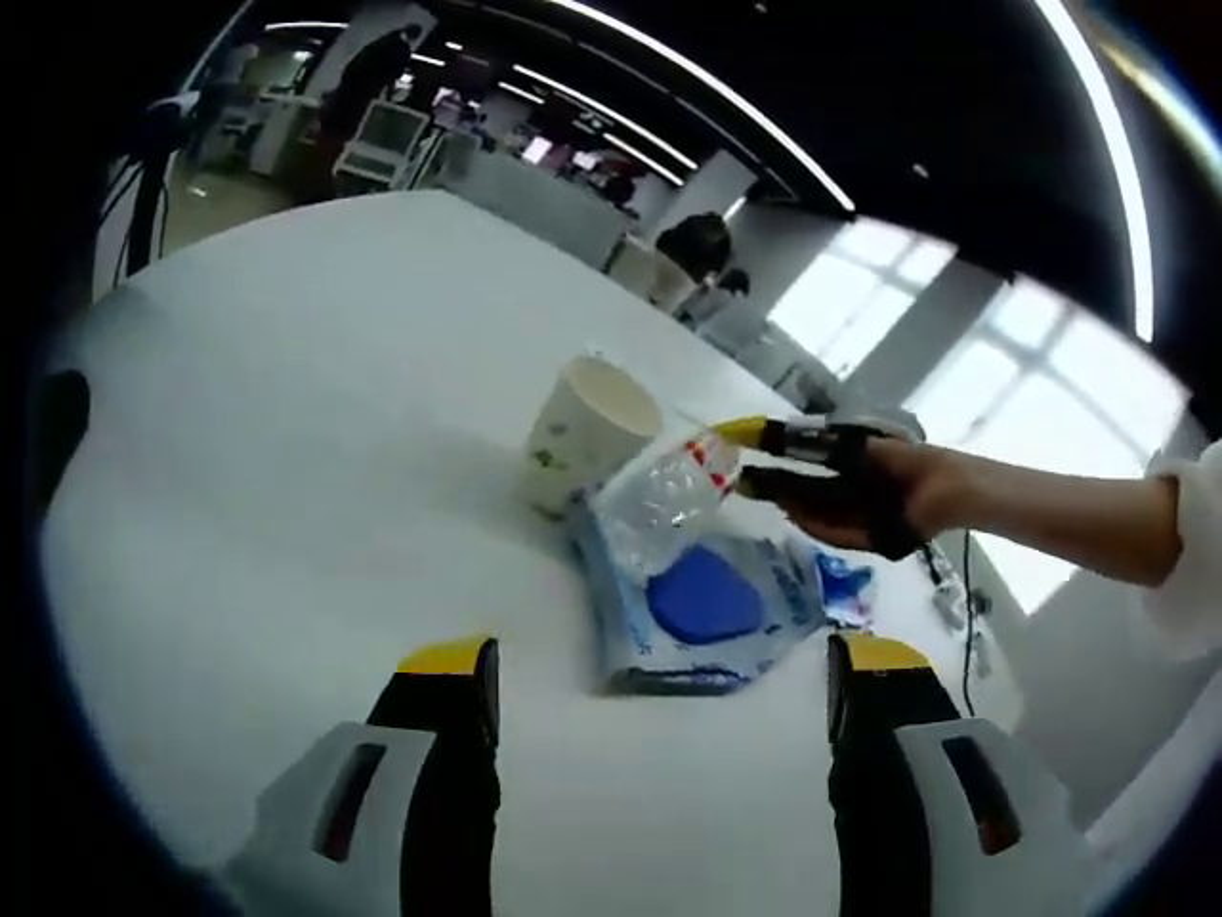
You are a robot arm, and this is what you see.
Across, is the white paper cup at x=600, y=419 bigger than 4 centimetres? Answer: Yes
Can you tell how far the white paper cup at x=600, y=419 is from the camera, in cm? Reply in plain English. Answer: The white paper cup at x=600, y=419 sits 19.5 centimetres from the camera.
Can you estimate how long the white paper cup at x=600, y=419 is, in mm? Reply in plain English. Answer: From one end to the other, the white paper cup at x=600, y=419 is roughly 98 millimetres.
